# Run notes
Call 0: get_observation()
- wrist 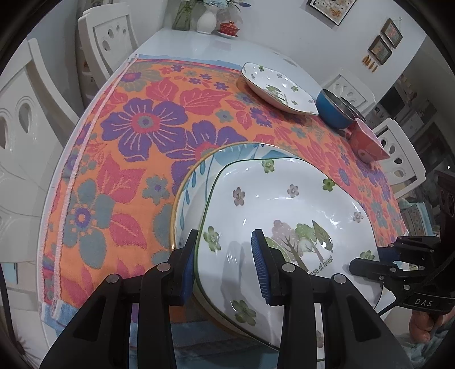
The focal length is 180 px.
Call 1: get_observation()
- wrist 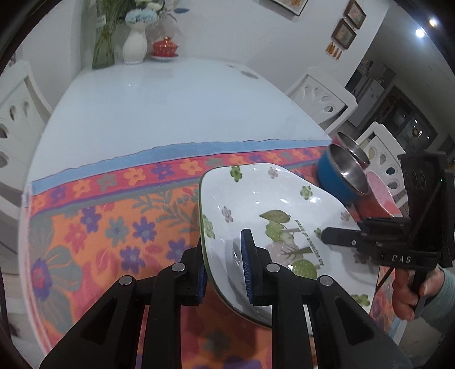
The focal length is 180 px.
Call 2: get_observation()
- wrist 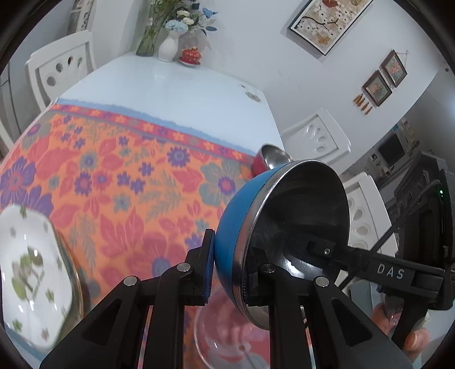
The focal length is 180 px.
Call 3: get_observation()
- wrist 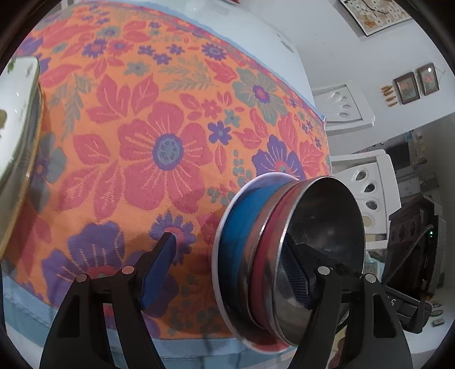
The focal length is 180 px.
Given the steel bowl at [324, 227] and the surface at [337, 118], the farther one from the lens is the surface at [337, 118].
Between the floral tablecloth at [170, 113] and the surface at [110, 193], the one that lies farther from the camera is the floral tablecloth at [170, 113].
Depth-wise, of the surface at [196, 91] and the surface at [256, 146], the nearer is the surface at [196, 91].
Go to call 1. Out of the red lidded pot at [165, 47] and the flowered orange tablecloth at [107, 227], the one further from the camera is the red lidded pot.
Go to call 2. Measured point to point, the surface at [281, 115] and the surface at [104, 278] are 1.140 m apart.
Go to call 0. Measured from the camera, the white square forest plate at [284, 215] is 0.168 m away.
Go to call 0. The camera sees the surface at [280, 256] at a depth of 0.089 m.
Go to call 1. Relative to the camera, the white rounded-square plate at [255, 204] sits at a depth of 0.174 m.
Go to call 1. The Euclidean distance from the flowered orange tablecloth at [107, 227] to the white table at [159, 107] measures 0.252 m.
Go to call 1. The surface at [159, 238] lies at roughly 0.163 m from the camera.
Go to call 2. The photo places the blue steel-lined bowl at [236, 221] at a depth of 0.084 m.
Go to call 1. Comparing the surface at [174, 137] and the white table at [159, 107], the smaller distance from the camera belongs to the surface at [174, 137].
